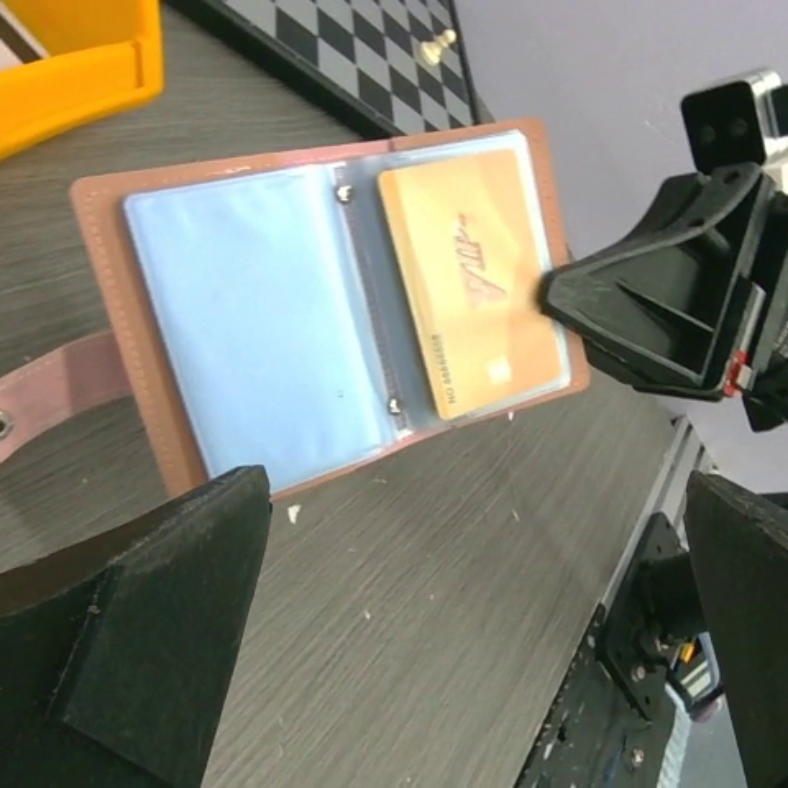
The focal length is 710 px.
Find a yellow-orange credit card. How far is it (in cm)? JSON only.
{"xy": [460, 209], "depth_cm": 24.0}
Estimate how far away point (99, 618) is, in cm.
8.3
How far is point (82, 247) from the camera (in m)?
0.31
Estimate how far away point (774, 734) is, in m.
0.10
